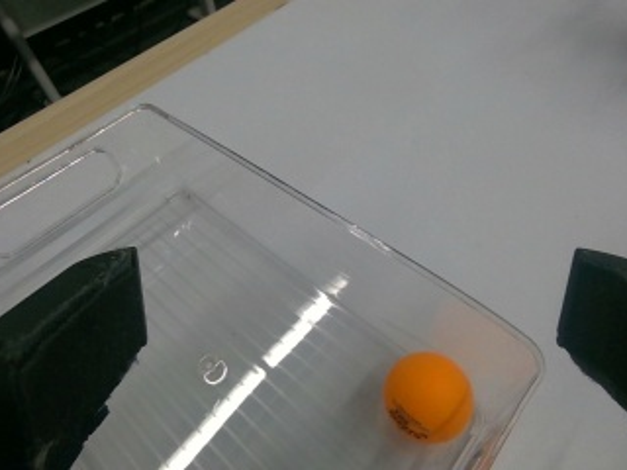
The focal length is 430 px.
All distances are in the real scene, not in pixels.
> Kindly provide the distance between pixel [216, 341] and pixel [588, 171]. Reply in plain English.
The estimated distance from pixel [588, 171] to pixel [216, 341] is 28.8 cm.
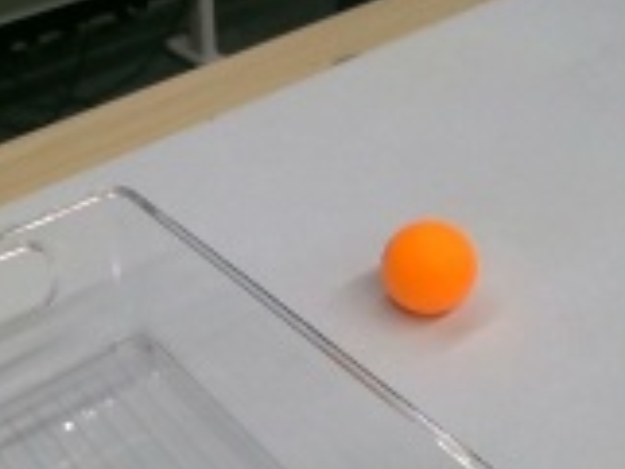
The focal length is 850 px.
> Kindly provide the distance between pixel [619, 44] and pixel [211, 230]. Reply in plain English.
The estimated distance from pixel [211, 230] to pixel [619, 44] is 33.4 cm.
